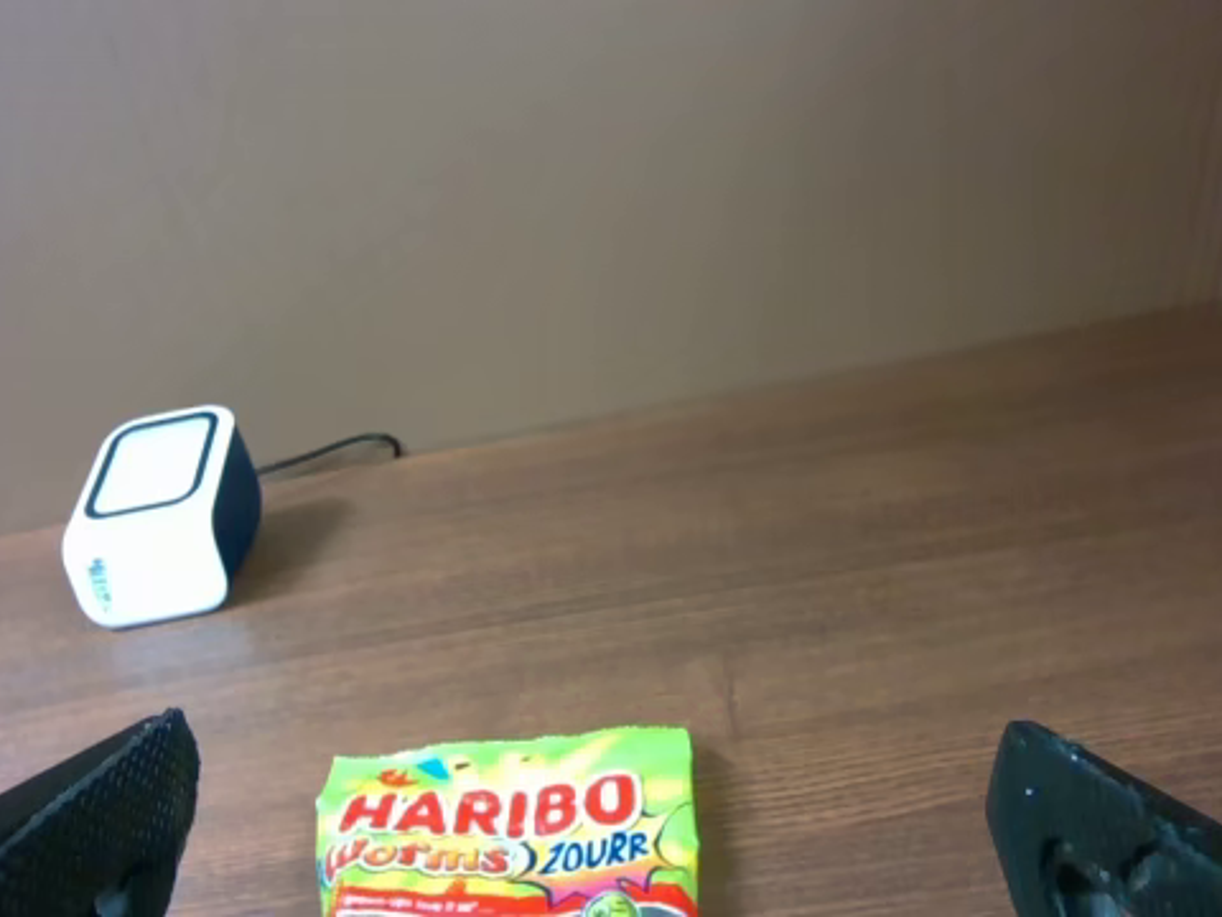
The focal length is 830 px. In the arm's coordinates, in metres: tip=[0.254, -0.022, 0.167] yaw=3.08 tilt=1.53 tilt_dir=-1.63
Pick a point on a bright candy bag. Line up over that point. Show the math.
Bright candy bag: pixel (540, 826)
Spot straight below the gripper: below the image
Error right in the image ≈ -0.047 m
Error up in the image ≈ 0.124 m
Image right, in the arm's axes = (cos(yaw), sin(yaw)) = (cos(3.08), sin(3.08)) = (-0.998, 0.062)
Image up, in the arm's axes = (-sin(yaw), cos(yaw)) = (-0.062, -0.998)
Move = error right × image right + error up × image up = -0.047 × (-0.998, 0.062) + 0.124 × (-0.062, -0.998) = (0.039, -0.127) m
Target = tip + move = (0.254, -0.022) + (0.039, -0.127) = (0.293, -0.149) m
Length of the move = √(0.039² + (-0.127)²) = 0.133 m
Lined up before the move (within 0.02 m)? 0.133 ≥ 0.02, so no
